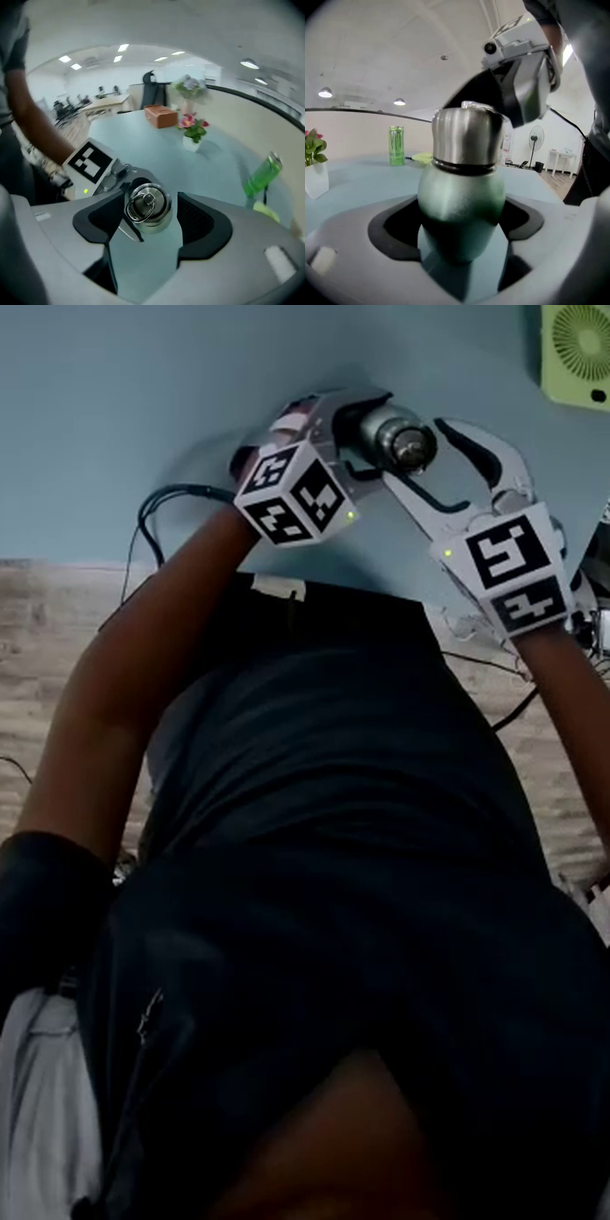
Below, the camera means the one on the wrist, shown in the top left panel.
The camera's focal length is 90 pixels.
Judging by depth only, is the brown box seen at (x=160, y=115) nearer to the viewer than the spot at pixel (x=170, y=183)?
No.
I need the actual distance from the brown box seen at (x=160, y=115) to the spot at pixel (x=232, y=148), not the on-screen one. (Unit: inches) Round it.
Approximately 17 in.
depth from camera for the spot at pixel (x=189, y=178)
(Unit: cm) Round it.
Approximately 28 cm.
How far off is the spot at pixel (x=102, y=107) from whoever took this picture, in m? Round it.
Approximately 1.24 m.
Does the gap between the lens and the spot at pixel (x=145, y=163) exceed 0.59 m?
No.
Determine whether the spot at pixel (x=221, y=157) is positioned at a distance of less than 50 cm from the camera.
Yes.
